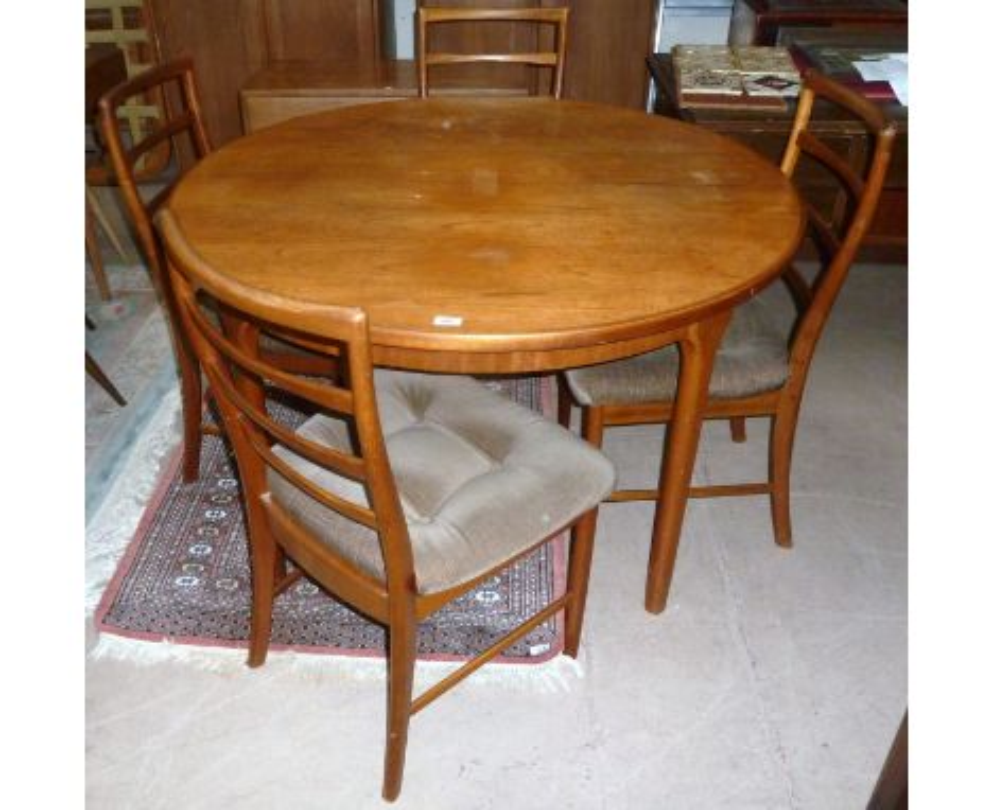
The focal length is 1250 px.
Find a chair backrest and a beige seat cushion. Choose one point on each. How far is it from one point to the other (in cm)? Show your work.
Chair backrest: pixel (308, 395), depth ≈ 168.7 cm
Beige seat cushion: pixel (453, 480), depth ≈ 203.5 cm
Gap across the image ≈ 22.8 cm
Depth gap = 203.5 - 168.7 = 34.8 cm
Distance = sqrt(gap across the image^2 + depth gap^2) = sqrt(22.8^2 + 34.8^2) = 41.6 cm
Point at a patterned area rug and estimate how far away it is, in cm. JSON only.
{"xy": [308, 620], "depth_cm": 240.9}
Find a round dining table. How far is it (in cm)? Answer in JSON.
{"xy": [506, 238], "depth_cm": 210.3}
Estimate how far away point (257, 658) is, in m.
2.30
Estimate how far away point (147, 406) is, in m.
3.01
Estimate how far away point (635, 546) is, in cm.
260.5
